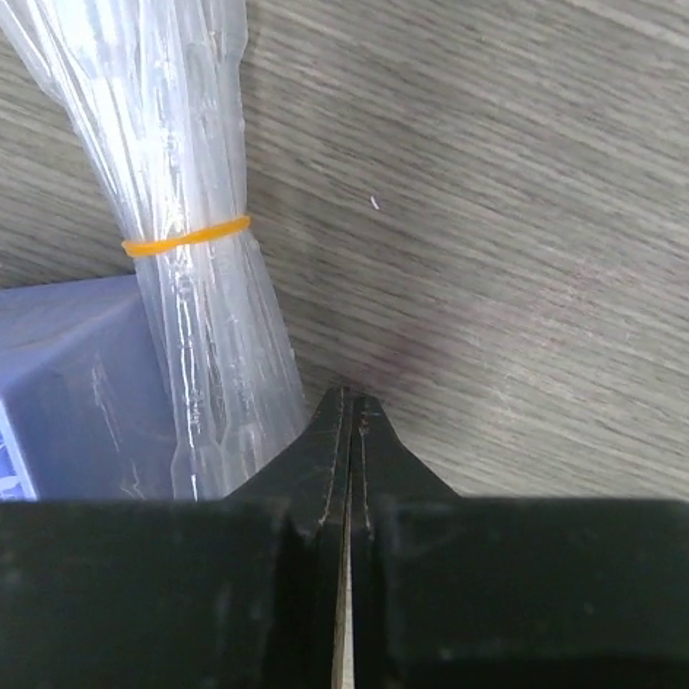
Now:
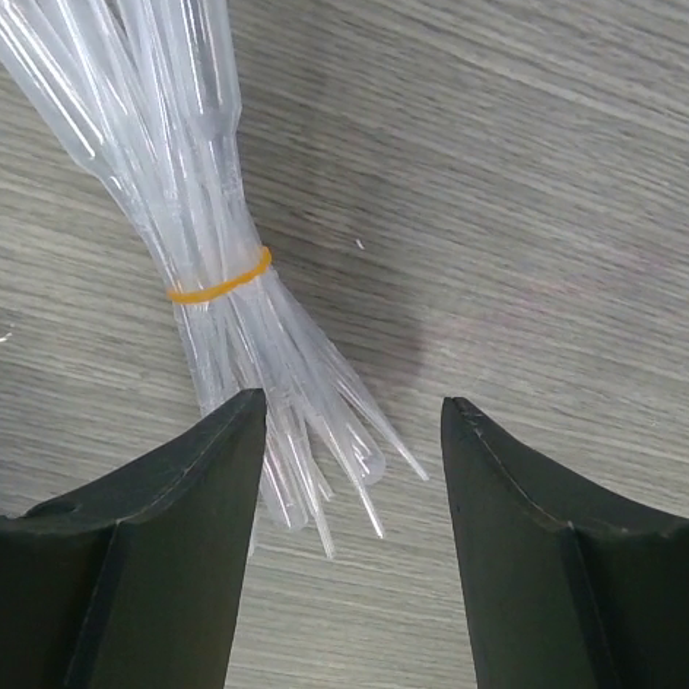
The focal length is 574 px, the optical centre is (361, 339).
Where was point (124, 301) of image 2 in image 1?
[112, 249]
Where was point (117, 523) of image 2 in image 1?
on the gripper
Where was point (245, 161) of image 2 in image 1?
[248, 96]
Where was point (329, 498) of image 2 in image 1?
hidden
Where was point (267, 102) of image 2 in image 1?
[276, 27]
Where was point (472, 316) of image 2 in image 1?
[504, 299]
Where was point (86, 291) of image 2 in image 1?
[74, 234]
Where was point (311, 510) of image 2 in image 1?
hidden
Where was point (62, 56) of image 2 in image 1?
out of view
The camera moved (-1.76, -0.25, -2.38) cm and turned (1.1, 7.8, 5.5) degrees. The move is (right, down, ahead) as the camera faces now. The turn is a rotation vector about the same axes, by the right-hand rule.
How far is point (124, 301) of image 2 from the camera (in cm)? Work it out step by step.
Same point in image 1: (112, 249)
Lens distortion: small
Corrected for the turn = (112, 249) rotated by (-1.1, -7.8, -5.5) degrees = (6, 284)
Shift in x = 6 - 124 = -118 px
Pixels from centre = 6 - 361 = -355 px
Depth = (focal length * move right - pixels from centre * move ahead) / shift = (574 * (-1.76) - (-355) * (-2.38)) / (-118) = (-1010.24 - 844.9) / (-118) = -1855.14 / (-118) = 15.7 cm
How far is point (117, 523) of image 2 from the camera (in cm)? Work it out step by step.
Same point in image 1: it moves with the camera, so can't triangulate
Depth: about 6.3 cm
